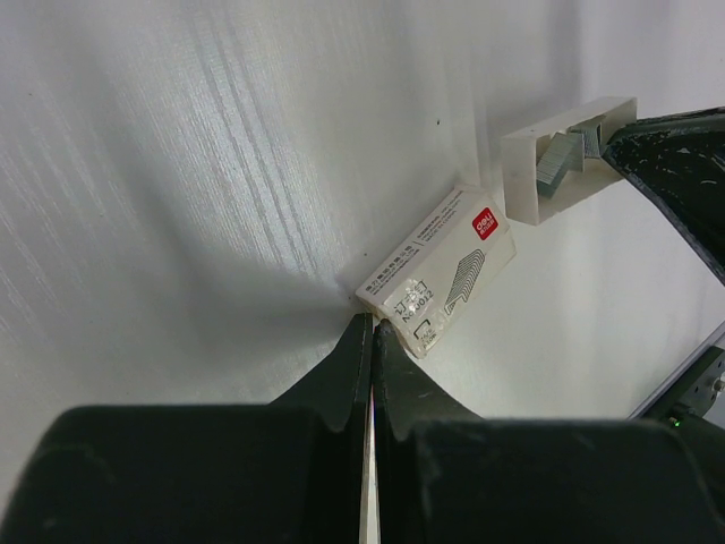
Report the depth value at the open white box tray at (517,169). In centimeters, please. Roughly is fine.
Depth: 15cm.
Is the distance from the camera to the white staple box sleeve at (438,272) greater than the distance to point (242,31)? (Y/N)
Y
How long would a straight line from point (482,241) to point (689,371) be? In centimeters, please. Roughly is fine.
Approximately 34cm.
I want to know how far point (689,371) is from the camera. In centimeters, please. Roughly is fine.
It's about 37cm away.
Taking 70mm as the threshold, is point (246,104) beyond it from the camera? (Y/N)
Y
